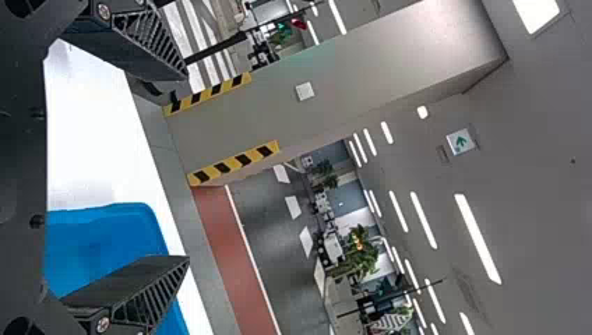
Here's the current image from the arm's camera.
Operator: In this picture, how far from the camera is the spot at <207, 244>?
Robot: Approximately 2.40m
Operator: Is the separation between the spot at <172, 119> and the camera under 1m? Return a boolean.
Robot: False
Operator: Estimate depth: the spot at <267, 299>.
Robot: Approximately 3.26m
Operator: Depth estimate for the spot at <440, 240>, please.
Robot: Approximately 5.80m
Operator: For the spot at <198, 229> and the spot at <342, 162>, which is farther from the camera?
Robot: The spot at <342, 162>
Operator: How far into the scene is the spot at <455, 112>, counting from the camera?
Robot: Approximately 3.37m
